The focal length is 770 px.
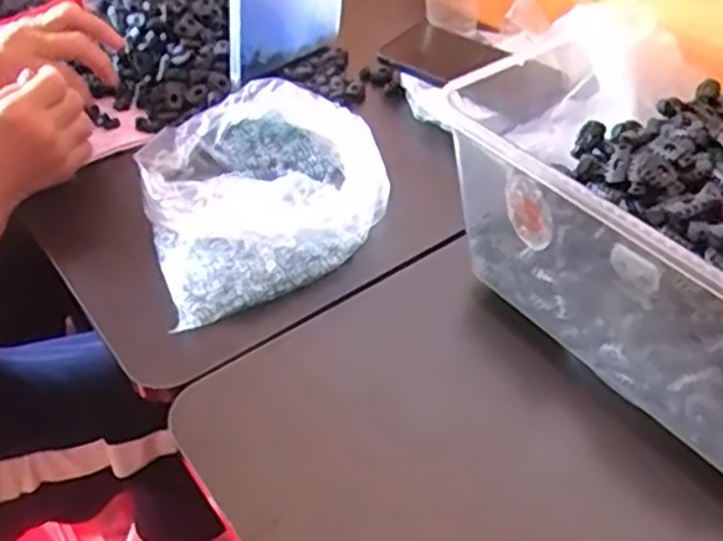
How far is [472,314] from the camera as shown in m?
0.532

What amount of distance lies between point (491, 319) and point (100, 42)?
459 mm

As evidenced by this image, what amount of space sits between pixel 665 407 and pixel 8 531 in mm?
578

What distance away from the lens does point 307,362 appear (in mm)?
491

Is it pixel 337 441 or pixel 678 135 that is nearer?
pixel 337 441

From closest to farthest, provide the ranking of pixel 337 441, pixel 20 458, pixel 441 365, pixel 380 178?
pixel 337 441 < pixel 441 365 < pixel 380 178 < pixel 20 458

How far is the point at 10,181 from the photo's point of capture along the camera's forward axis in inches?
23.58

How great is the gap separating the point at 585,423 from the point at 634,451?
0.032 m

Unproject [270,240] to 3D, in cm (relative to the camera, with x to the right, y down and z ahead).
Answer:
(-6.3, -2.1, 53.5)

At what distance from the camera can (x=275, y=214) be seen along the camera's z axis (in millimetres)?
535

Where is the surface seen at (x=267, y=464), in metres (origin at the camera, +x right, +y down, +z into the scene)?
(-0.053, 0.111, 0.440)

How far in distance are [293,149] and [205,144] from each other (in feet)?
0.245

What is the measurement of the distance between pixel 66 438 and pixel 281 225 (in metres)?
0.309

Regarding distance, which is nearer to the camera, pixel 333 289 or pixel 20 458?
pixel 333 289

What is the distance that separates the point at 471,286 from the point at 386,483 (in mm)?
168

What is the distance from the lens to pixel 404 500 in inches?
16.92

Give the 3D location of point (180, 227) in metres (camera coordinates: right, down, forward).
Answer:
(-0.132, -0.031, 0.564)

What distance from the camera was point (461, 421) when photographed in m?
0.471

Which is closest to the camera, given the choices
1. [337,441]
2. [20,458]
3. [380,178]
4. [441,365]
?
[337,441]

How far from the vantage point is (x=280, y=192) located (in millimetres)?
539

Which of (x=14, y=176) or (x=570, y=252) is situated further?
(x=14, y=176)

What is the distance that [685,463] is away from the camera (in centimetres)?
45.2

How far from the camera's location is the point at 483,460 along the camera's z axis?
17.84 inches
